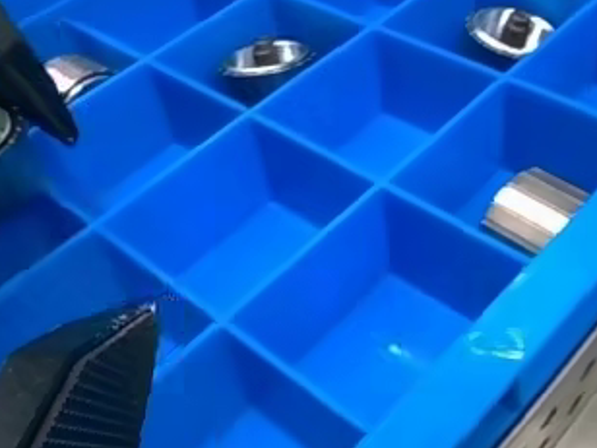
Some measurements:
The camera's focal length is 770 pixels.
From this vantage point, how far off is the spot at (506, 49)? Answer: I'd say 26 centimetres.
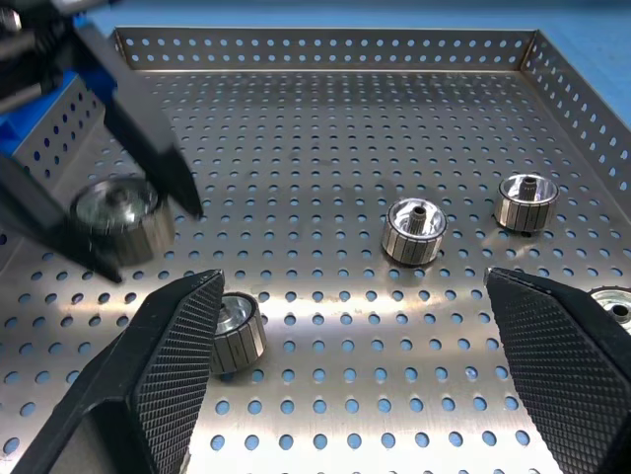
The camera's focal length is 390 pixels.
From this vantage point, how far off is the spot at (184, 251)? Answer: I'd say 26 centimetres.
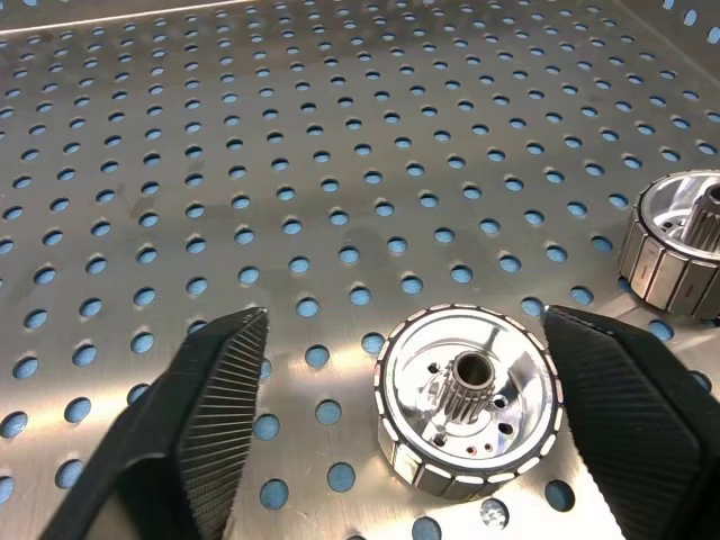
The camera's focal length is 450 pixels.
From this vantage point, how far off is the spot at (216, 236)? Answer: I'd say 16 centimetres.
